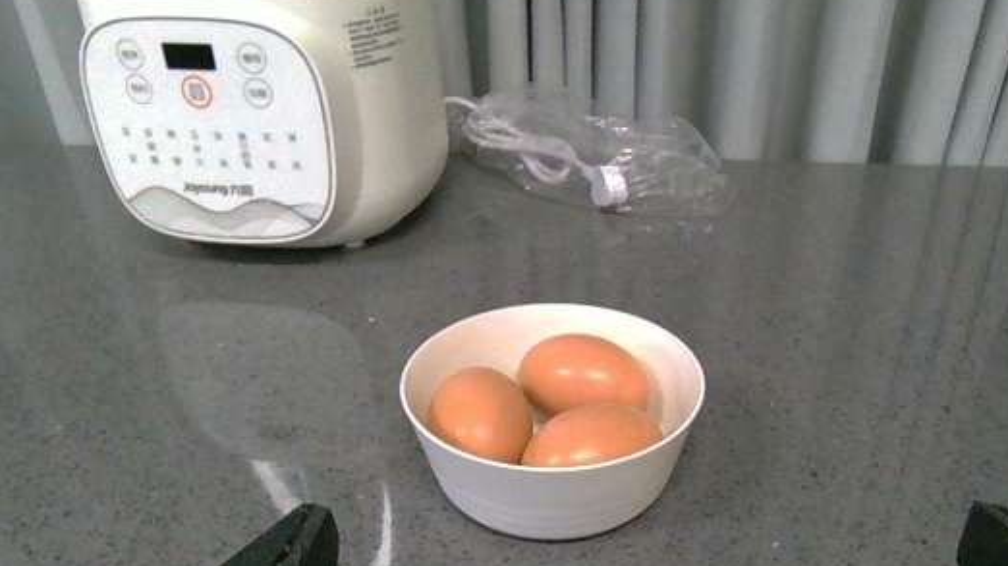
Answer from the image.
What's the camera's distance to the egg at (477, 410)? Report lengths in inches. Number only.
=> 11.5
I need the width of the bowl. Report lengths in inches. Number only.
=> 4.3
